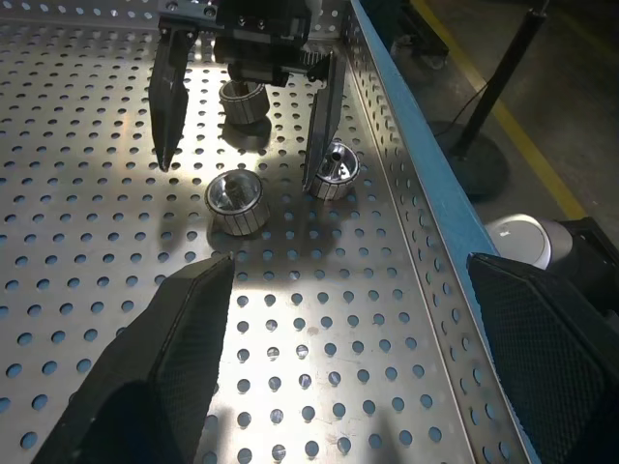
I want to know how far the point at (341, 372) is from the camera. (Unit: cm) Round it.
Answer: ~19 centimeters
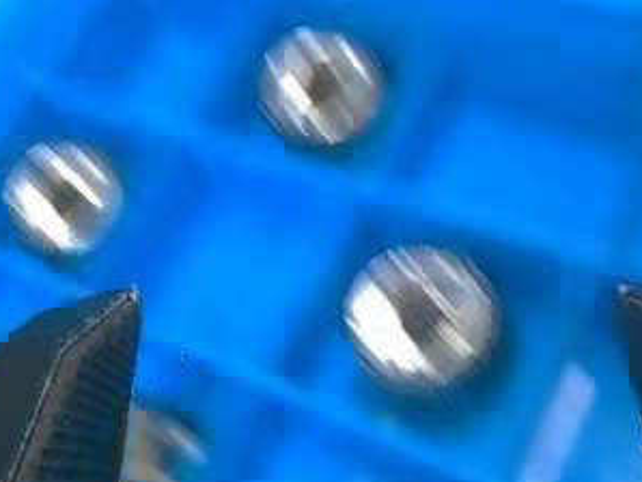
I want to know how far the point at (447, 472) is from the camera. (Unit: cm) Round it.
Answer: ~17 centimeters
